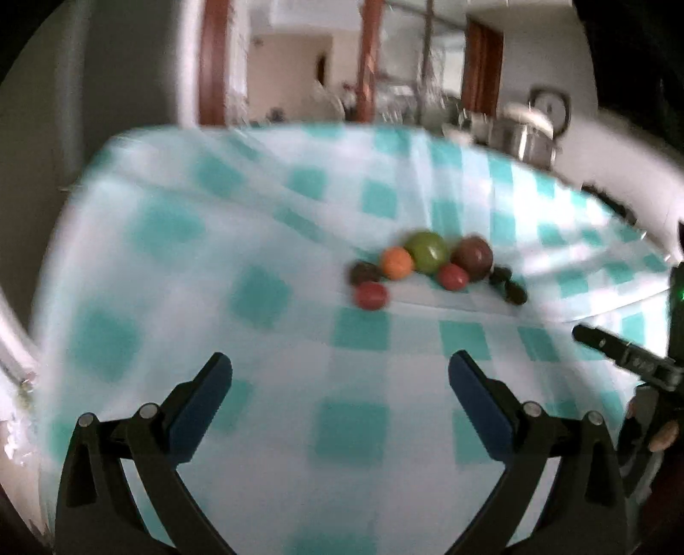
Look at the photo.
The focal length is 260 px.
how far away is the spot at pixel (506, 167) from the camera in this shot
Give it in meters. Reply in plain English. The spot at pixel (506, 167) sits 0.367 m from the camera.
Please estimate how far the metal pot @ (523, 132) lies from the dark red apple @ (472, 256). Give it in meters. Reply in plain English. A straight line from the metal pot @ (523, 132) to the dark red apple @ (472, 256) would be 0.858 m long.
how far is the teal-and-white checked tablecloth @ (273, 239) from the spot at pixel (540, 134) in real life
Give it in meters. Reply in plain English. Between the spot at pixel (540, 134) and the teal-and-white checked tablecloth @ (273, 239), the distance is 1.103 m.
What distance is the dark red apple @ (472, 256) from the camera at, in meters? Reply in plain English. The dark red apple @ (472, 256) lies at roughly 0.305 m from the camera.
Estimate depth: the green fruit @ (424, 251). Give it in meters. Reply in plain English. From the lens, the green fruit @ (424, 251) is about 0.315 m away.
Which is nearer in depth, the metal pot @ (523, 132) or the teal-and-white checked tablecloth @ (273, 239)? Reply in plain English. Checking the metal pot @ (523, 132) against the teal-and-white checked tablecloth @ (273, 239), the one with less depth is the teal-and-white checked tablecloth.
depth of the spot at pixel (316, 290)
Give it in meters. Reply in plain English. The depth of the spot at pixel (316, 290) is 0.293 m.
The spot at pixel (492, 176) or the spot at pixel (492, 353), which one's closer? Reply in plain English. For the spot at pixel (492, 353) versus the spot at pixel (492, 176), closer to the camera is the spot at pixel (492, 353).
